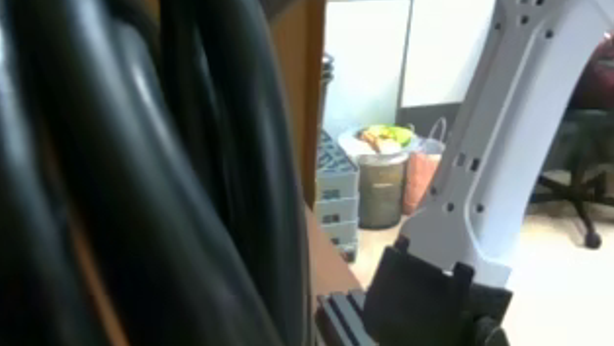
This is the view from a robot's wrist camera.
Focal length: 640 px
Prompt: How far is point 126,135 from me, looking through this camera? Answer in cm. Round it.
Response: 6 cm.

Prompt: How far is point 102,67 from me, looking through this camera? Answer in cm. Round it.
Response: 6 cm.

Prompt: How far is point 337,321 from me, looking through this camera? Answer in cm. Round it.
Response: 59 cm.

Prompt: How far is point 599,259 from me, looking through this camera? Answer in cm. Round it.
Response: 229 cm.

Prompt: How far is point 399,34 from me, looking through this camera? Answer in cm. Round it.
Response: 245 cm.

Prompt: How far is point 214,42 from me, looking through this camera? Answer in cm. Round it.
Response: 8 cm.

